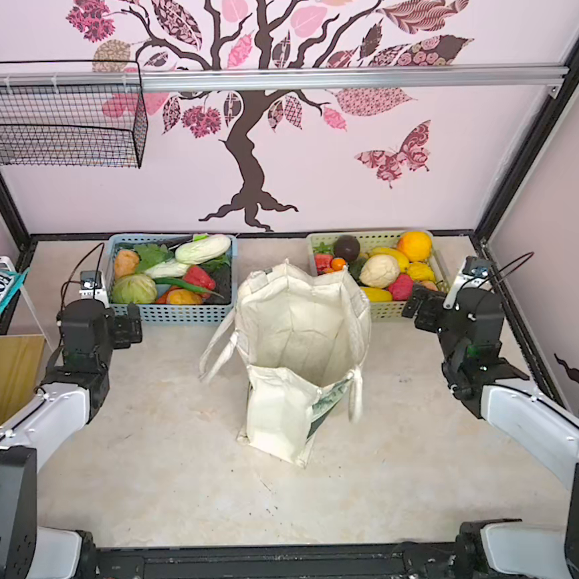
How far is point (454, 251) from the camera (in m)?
1.211
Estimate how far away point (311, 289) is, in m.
0.870
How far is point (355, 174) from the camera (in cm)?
115.8
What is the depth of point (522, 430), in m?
0.565
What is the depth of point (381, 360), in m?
1.019
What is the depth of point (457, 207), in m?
1.248
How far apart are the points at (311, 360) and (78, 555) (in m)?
0.552
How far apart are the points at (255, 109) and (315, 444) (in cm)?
68.2
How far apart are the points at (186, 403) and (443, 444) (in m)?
0.491
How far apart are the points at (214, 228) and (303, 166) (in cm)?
27.7
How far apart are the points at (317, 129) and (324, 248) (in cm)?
26.9
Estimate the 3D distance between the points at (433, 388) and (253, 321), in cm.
39.7
